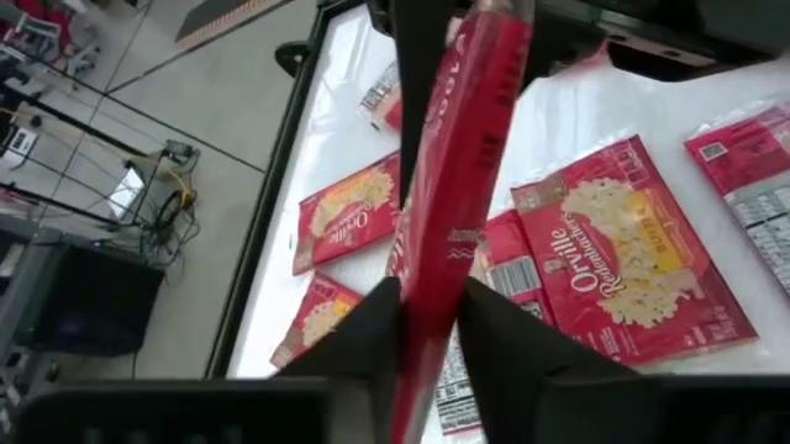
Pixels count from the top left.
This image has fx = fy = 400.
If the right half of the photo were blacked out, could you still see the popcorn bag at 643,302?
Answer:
no
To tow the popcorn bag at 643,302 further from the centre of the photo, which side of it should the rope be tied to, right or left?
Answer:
right
